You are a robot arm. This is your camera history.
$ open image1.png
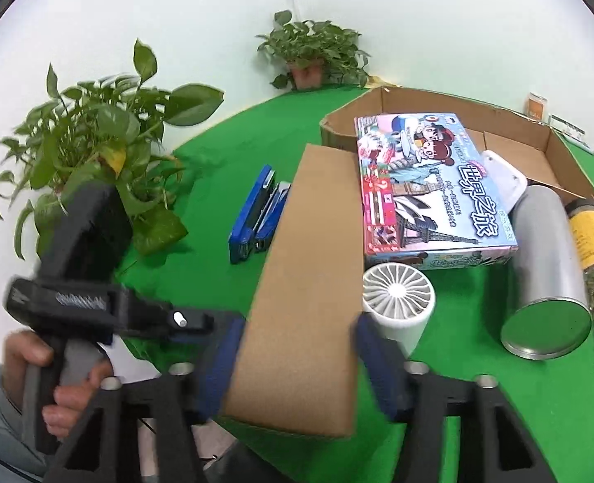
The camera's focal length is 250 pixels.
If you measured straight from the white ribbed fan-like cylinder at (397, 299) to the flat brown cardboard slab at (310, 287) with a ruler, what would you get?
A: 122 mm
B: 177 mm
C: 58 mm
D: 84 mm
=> C
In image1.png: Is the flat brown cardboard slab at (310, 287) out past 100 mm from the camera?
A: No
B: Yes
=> B
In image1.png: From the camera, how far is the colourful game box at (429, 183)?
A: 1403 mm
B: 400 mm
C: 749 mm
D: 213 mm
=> D
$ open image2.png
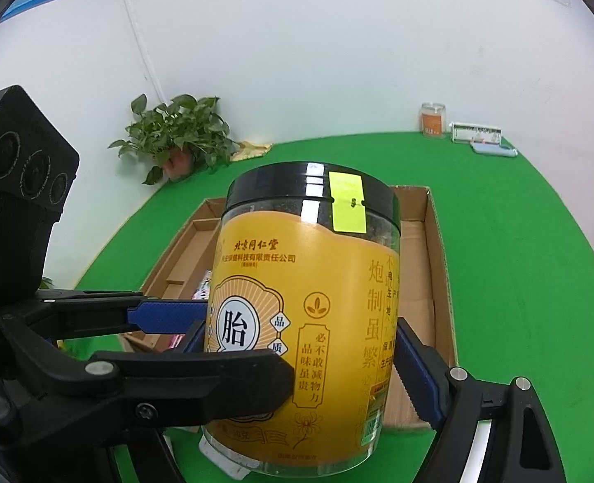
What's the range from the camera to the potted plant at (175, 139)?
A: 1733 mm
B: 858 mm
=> B
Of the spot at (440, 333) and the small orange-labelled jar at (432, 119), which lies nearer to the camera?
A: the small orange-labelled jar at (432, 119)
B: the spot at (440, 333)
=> B
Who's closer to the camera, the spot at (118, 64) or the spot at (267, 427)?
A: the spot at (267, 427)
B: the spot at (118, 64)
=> A
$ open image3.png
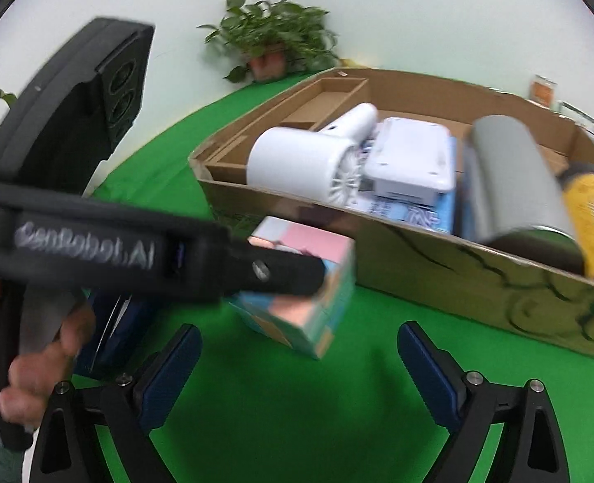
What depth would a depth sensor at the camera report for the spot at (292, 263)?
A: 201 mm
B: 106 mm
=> B
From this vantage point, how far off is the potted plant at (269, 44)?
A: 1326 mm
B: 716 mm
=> B
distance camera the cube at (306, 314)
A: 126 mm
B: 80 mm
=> A
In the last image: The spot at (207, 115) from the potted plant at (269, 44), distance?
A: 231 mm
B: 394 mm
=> B
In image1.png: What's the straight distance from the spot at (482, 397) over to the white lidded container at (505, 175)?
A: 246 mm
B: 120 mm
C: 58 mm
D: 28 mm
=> A
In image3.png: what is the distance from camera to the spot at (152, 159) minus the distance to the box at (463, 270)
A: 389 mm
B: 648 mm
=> A
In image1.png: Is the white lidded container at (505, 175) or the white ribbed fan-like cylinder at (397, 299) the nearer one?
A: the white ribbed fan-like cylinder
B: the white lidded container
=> A
